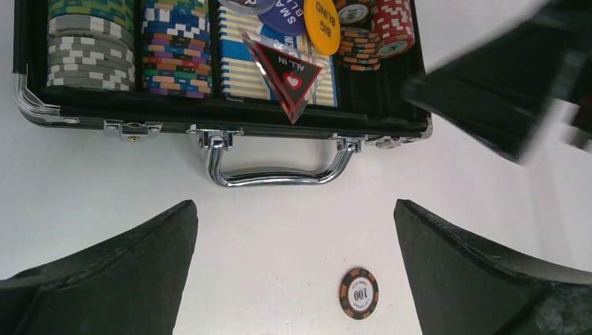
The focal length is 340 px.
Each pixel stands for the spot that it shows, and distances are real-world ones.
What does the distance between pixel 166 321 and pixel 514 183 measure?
0.453m

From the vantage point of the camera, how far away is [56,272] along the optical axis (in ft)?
0.245

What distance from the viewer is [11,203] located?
177 millimetres

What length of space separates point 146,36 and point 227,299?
0.555 ft

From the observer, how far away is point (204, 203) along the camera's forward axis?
8.97 inches

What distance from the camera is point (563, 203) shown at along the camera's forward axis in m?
0.494

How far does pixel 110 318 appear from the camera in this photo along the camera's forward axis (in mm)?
82

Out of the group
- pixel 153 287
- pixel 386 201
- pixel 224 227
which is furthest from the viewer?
pixel 386 201

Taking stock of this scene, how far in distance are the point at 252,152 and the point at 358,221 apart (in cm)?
11.1

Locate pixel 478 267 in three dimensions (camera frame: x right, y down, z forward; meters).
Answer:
(0.044, 0.024, 0.081)

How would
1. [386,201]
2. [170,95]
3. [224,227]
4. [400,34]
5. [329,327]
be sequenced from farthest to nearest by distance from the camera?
[386,201], [400,34], [329,327], [224,227], [170,95]

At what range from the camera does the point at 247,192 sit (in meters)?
0.244

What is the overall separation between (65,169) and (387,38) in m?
0.257

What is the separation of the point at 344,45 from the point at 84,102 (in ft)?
0.624

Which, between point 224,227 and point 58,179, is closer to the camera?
point 58,179

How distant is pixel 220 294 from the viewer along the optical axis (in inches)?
8.81

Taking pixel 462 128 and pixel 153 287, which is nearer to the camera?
pixel 153 287

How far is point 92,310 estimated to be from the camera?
0.245 feet

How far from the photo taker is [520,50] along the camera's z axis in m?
0.154

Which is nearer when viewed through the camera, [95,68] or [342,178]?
[95,68]

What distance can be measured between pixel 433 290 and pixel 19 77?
0.198m

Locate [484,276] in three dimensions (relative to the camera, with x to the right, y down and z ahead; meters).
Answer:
(0.044, 0.025, 0.078)

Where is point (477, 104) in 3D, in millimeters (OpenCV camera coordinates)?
(94, -33, 174)
